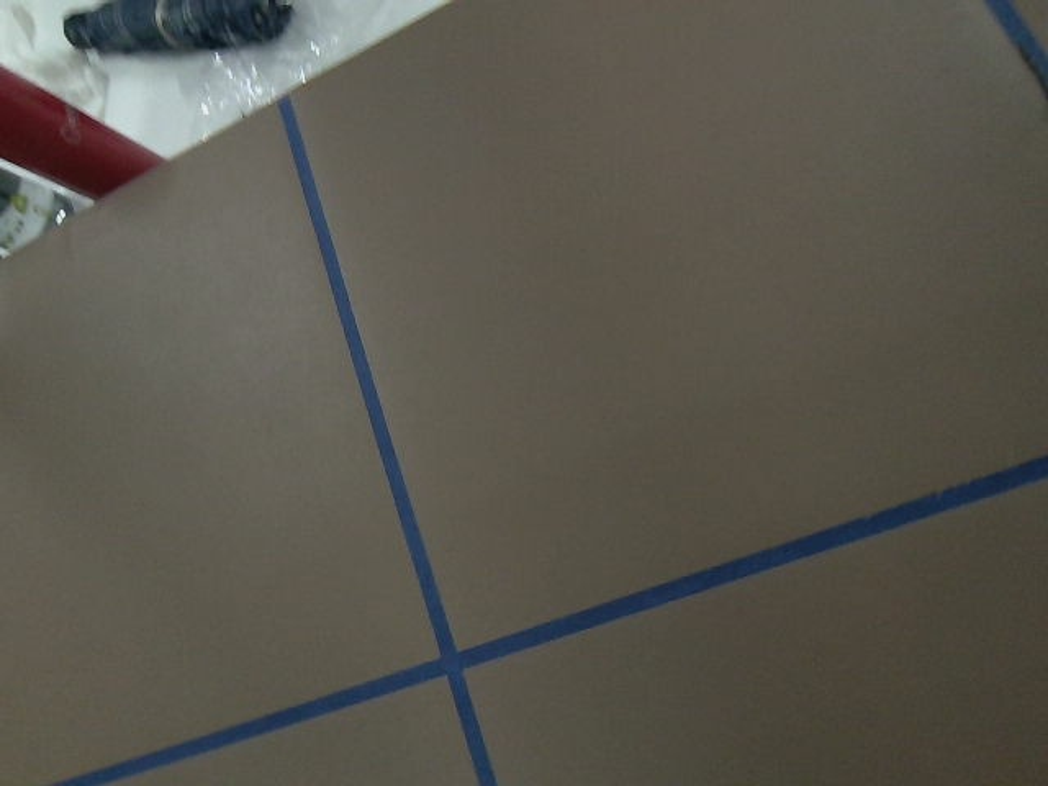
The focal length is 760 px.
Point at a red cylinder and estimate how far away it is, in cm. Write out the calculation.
Position in the image: (49, 141)
Endpoints: (46, 177), (83, 113)
Span in the image = √((83 − 46)² + (177 − 113)²) = 74 px
Physical span ≈ 5.7 cm
Depth = focal length × physical span ÷ span in the image = 760 × 5.7 ÷ 74 = 58.5 cm
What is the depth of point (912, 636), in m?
0.357
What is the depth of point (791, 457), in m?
0.390
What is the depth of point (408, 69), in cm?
52.5
